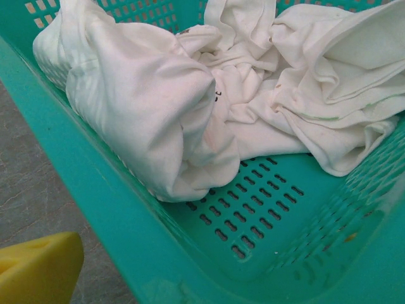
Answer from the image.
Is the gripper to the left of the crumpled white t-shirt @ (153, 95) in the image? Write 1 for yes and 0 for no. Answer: 0
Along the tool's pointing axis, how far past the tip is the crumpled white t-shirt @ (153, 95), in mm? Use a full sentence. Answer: Measured along the approach axis, the fingertips are short of the crumpled white t-shirt @ (153, 95) by 52 mm.
